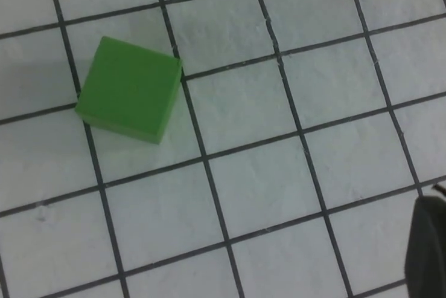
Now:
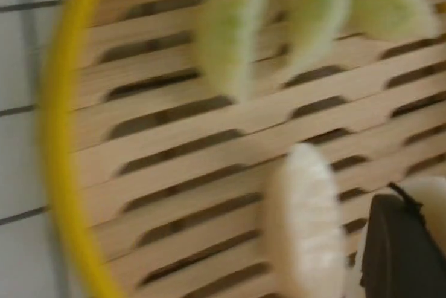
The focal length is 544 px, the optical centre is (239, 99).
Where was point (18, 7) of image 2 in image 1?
out of view
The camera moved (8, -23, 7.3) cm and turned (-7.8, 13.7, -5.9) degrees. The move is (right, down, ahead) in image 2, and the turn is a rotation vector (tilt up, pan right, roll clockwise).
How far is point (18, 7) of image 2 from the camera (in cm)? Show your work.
Same point in image 1: out of view, so can't triangulate
Depth by eye ~ 21.8 cm
